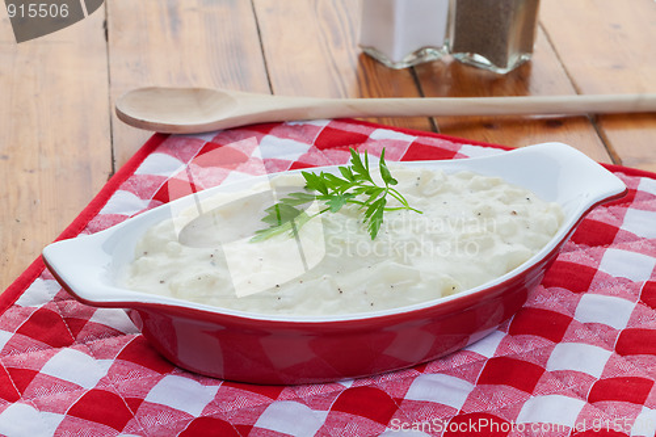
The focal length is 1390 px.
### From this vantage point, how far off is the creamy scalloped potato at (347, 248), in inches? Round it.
21in

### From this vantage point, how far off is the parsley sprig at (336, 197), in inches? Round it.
22in

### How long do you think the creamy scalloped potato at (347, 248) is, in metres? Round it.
0.17m

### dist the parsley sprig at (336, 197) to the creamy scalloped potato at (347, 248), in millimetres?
24mm

